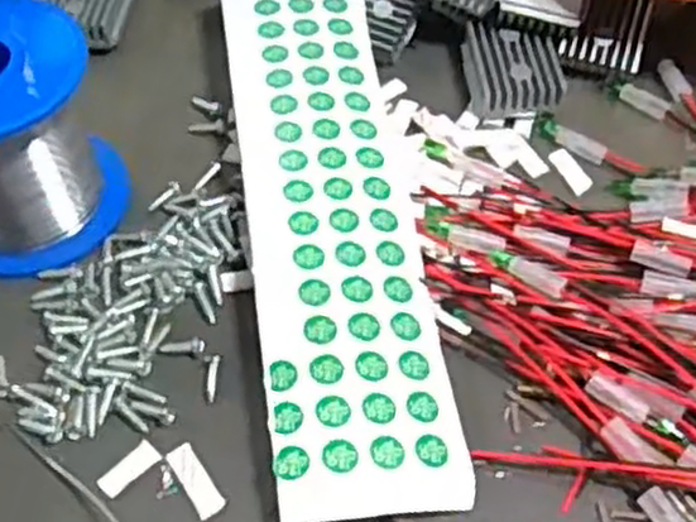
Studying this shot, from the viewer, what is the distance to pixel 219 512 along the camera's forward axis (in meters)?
0.250

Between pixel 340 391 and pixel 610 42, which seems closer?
pixel 340 391

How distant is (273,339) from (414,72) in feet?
0.478

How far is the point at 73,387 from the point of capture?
0.891 feet

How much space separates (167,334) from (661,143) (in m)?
0.191

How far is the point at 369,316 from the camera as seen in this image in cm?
27.0

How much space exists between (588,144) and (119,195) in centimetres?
16.9

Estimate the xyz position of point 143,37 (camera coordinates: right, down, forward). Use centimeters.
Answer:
(-8.5, -9.3, 38.0)

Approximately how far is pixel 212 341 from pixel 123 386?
3.0 cm

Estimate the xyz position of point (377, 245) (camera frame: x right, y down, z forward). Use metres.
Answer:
(0.009, -0.005, 0.285)

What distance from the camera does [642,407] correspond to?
0.855 ft

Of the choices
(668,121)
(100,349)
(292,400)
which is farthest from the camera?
(668,121)

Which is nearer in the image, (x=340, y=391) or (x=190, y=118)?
(x=340, y=391)

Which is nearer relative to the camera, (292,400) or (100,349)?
(292,400)

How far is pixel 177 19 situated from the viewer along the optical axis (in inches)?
15.27

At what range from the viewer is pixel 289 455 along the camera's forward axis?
0.244 metres

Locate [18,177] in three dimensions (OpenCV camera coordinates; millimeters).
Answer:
(-104, -26, 288)

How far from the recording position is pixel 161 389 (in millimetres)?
273

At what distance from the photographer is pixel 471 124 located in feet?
1.115

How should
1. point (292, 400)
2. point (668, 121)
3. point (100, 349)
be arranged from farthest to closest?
point (668, 121) → point (100, 349) → point (292, 400)

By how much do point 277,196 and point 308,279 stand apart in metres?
0.034

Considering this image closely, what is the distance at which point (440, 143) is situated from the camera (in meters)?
0.332

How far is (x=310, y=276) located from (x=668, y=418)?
11.2 cm
